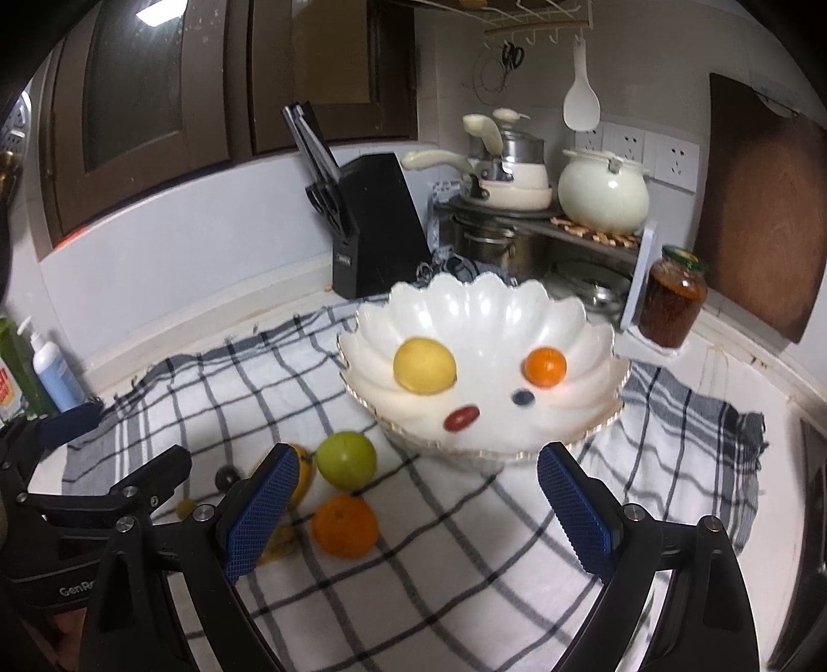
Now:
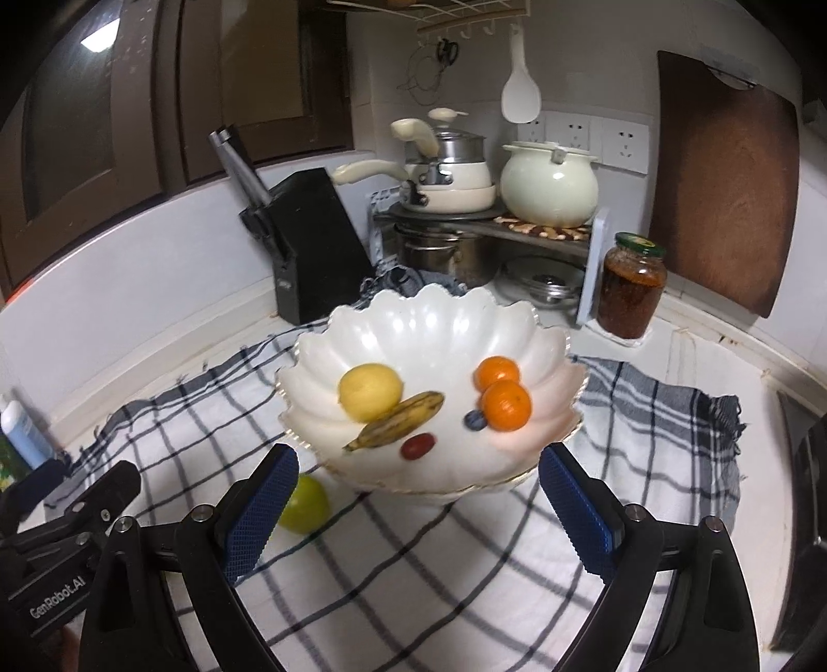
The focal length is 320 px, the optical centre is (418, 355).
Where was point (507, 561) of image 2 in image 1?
[542, 536]
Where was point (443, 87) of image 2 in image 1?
[507, 89]
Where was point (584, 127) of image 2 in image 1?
[638, 141]
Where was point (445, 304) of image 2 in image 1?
[500, 292]
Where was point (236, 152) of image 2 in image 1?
[311, 128]
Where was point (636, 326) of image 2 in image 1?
[675, 336]
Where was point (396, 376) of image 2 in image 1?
[449, 353]
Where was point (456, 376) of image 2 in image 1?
[506, 360]
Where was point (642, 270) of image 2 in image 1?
[685, 282]
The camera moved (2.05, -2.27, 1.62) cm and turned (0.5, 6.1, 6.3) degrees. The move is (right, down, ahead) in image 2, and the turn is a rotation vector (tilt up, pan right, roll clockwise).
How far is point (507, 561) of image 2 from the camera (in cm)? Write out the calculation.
In image 1: (542, 536)
Lens distortion: too large to triangulate
Depth by eye ≈ 19.5 cm
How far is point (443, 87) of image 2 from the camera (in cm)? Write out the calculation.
In image 1: (507, 89)
Lens distortion: too large to triangulate
Depth by eye ≈ 46.0 cm
